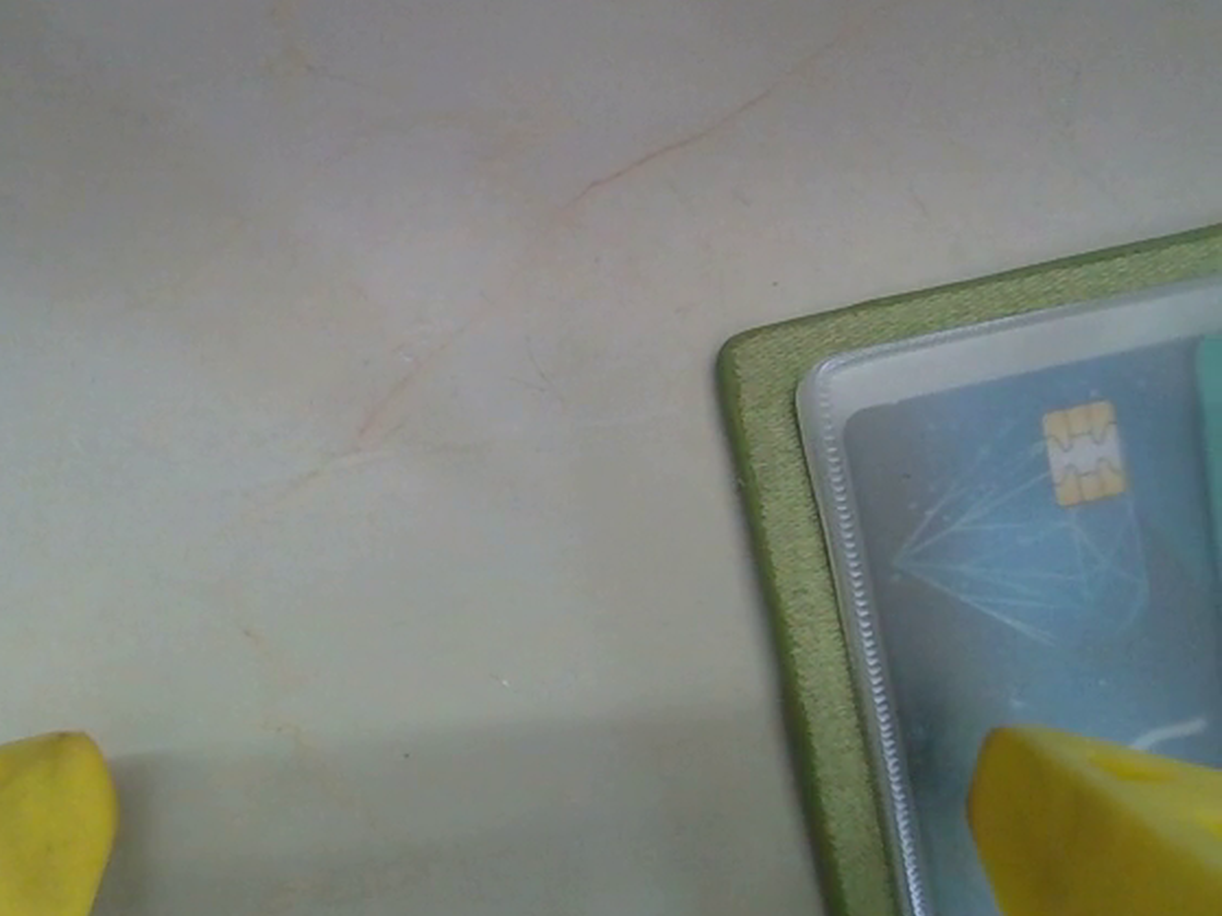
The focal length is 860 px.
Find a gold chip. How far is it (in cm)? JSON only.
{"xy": [1081, 455], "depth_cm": 10.5}
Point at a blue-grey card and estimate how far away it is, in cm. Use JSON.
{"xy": [1015, 567], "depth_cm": 10.5}
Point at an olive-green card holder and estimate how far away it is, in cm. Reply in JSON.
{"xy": [788, 654], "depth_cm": 10.7}
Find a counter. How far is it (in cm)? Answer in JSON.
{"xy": [370, 372], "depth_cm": 10.5}
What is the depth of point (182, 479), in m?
0.10
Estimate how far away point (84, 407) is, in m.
0.10
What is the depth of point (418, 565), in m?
0.11
